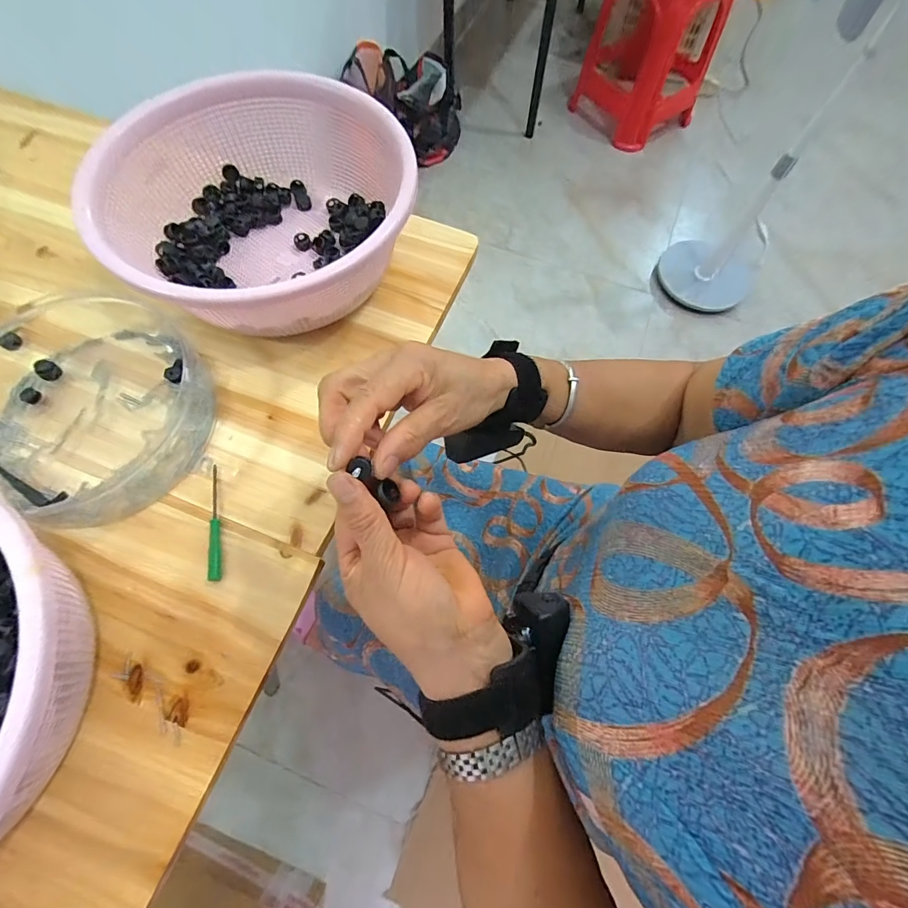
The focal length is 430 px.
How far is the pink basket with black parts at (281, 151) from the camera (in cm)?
41.6
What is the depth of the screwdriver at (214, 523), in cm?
35.7
